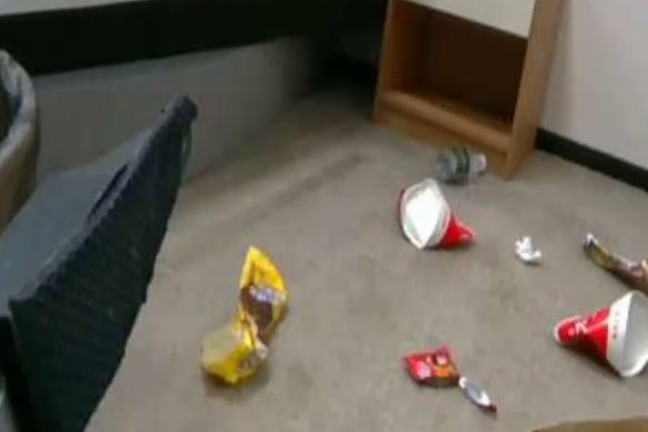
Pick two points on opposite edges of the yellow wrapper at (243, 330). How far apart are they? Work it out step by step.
True size ≈ 15.5 cm
Edge pixels: (220, 378), (275, 267)
Size in pixels = √((275 - 220)² + (378 - 267)²) = 124 px
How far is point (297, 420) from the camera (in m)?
0.60
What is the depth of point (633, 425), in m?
0.61
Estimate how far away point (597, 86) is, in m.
1.46
